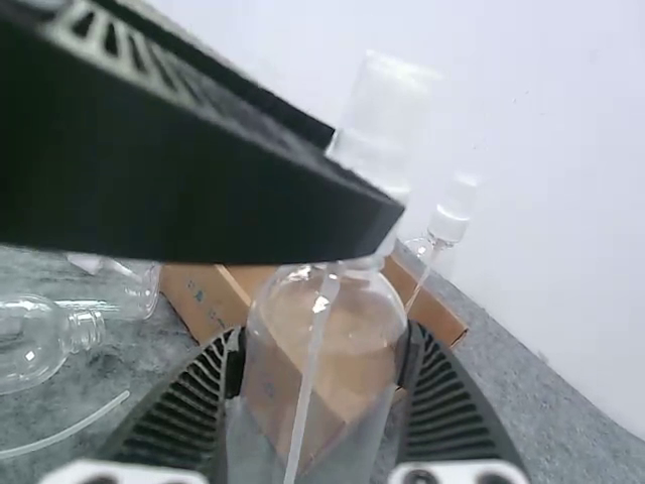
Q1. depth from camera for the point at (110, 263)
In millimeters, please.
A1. 287 mm

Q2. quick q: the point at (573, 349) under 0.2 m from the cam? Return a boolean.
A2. False

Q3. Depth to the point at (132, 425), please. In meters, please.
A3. 0.087 m

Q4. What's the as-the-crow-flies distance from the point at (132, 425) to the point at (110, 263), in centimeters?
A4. 22.6 cm

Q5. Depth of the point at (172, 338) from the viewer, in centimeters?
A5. 26.7 cm

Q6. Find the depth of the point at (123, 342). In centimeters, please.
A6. 25.0 cm

